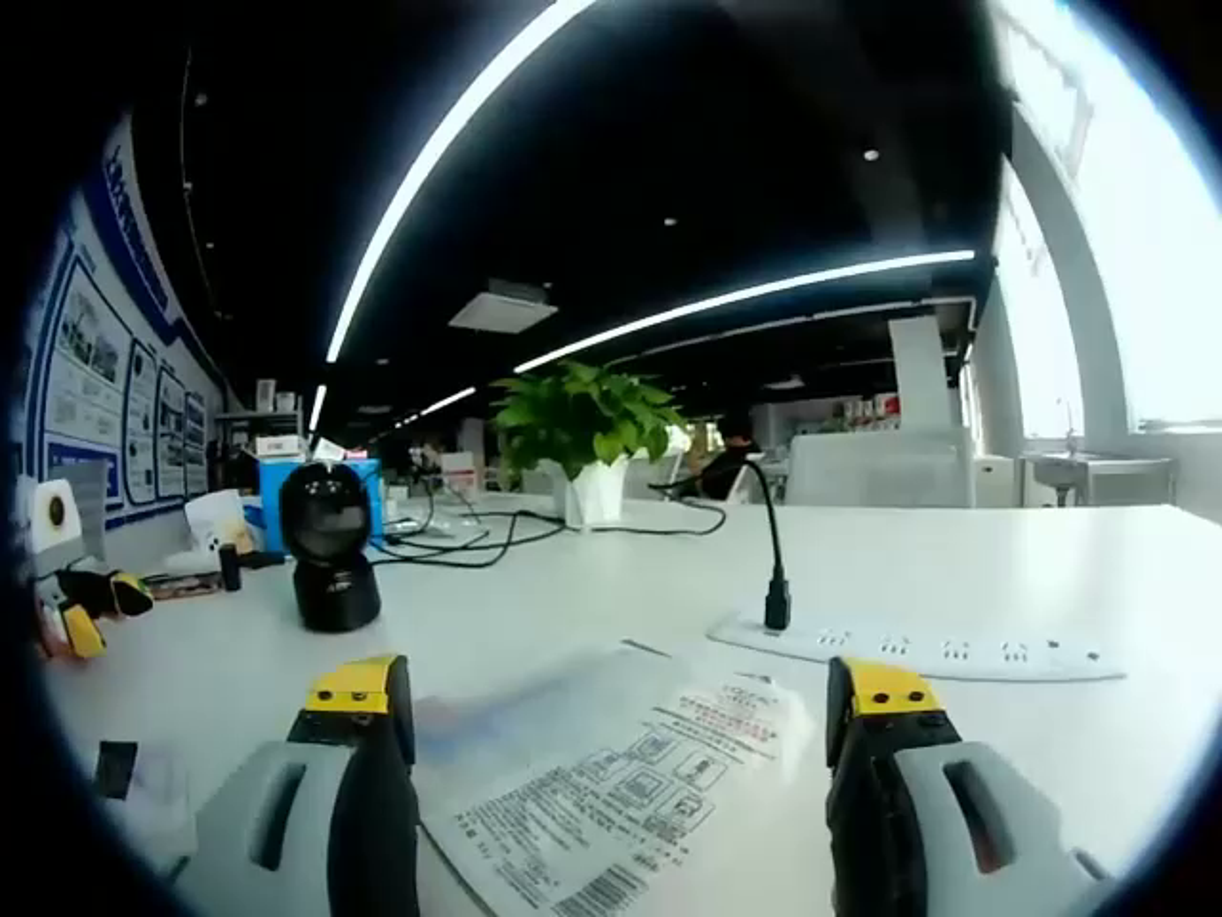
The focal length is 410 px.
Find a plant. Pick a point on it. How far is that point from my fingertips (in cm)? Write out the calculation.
Where the fingertips would meet: at (669, 636), depth ~ 12.8 cm
Plant: at (579, 415), depth ~ 69.6 cm
Ahead = object depth - fingertip depth = 69.6 - 12.8 = 56.8 cm
Right of the fingertips ~ -10.9 cm
Down from the fingertips ~ -15.3 cm
Total distance = sqrt(ahead**2 + right**2 + down**2) = sqrt(56.8**2 + (-10.9)**2 + (-15.3)**2) = 59.8 cm
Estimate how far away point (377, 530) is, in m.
0.575
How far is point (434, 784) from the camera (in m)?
0.107
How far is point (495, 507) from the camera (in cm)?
110.5
